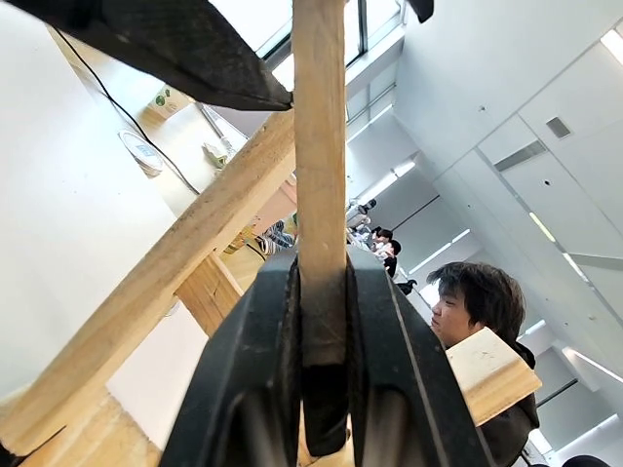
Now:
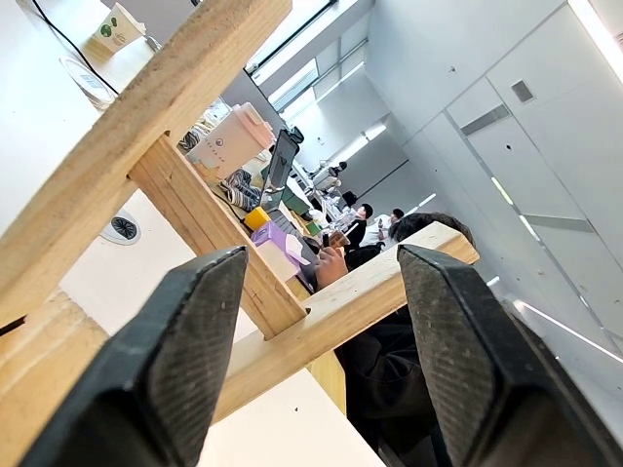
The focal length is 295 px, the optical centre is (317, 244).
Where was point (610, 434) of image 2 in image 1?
on the gripper
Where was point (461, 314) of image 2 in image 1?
on the gripper
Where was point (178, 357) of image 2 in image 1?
on the gripper
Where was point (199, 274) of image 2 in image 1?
on the gripper
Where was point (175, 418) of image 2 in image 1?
on the gripper
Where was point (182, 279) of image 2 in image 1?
on the gripper
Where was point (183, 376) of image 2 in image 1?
on the gripper
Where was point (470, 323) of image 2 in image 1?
on the gripper
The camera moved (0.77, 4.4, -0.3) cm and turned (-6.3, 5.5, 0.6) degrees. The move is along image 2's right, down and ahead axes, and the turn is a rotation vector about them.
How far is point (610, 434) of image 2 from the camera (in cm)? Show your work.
Same point in image 1: it moves with the camera, so can't triangulate
Depth by eye ≈ 4.3 cm
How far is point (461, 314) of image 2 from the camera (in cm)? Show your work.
Same point in image 1: it moves with the camera, so can't triangulate
Depth by eye ≈ 6.2 cm
